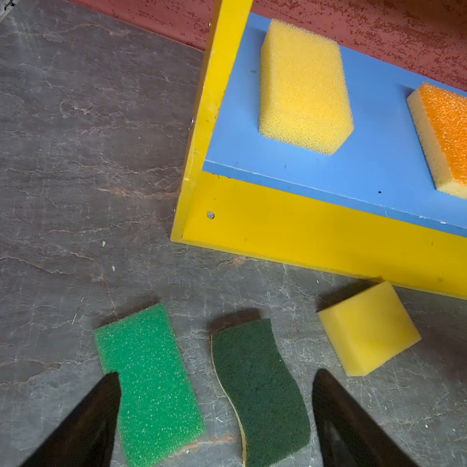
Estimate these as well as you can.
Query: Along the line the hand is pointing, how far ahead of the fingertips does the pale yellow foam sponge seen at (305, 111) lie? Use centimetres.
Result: 15.9 centimetres
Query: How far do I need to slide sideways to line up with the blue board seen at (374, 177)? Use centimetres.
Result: right 13.7 centimetres
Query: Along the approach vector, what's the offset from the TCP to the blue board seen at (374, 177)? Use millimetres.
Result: 166 millimetres
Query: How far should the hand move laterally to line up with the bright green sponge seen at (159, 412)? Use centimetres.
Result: left 4.9 centimetres
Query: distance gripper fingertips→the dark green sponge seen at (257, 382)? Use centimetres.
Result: 18.5 centimetres
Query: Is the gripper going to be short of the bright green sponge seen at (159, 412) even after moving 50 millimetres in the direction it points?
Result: yes
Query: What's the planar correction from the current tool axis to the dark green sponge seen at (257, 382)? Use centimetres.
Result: right 3.9 centimetres, then down 14.7 centimetres
